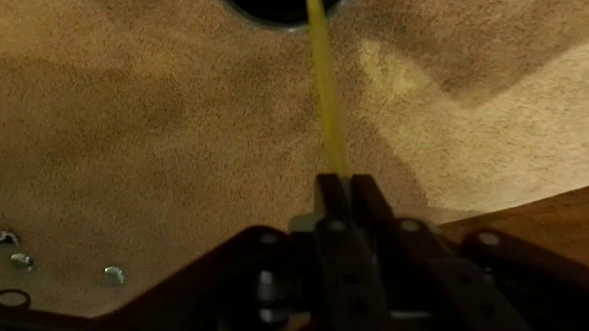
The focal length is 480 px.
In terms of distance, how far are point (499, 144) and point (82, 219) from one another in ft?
1.054

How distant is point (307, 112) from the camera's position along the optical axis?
0.335 meters

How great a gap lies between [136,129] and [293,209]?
0.435ft

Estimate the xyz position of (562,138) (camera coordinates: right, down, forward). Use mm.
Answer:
(184, -19, 346)

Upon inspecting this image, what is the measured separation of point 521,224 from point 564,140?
73 mm

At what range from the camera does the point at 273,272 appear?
11.7 cm

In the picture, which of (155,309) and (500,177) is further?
(500,177)

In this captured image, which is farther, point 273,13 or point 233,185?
point 233,185

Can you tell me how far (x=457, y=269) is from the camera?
104 mm

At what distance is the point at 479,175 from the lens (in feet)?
1.179

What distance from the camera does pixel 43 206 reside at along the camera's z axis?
0.369 metres

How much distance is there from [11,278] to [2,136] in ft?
0.454

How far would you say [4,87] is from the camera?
325 mm

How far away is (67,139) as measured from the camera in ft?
1.125

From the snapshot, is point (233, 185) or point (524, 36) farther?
point (233, 185)

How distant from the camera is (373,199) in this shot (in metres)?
0.149

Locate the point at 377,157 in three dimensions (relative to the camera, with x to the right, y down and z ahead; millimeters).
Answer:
(59, -6, 352)
